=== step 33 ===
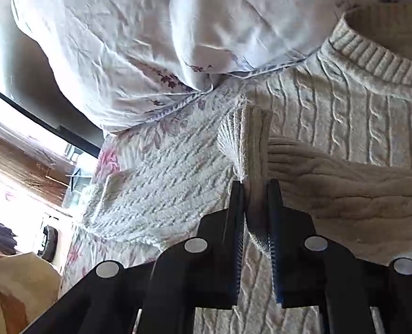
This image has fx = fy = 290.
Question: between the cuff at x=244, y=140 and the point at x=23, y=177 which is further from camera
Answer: The point at x=23, y=177

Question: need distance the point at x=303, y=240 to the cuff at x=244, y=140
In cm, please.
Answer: 6.1 cm

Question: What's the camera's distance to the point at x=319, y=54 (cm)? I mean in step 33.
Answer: 19.1 cm

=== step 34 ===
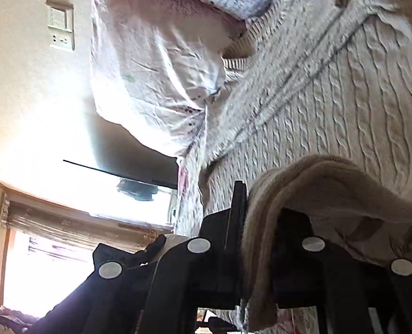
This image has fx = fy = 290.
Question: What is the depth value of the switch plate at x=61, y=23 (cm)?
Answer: 64.2 cm

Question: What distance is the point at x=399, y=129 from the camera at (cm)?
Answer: 14.1 cm

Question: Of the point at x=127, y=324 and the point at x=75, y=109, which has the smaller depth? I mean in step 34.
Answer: The point at x=127, y=324

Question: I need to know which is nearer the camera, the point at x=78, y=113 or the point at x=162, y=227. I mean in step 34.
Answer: The point at x=78, y=113

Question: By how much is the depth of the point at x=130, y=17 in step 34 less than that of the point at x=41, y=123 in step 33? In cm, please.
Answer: 30.9 cm

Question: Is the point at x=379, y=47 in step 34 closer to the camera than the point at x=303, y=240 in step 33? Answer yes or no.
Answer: No

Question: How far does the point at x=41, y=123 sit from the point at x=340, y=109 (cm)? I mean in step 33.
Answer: 85.3 cm

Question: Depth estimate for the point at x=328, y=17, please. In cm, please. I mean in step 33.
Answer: 16.6 cm

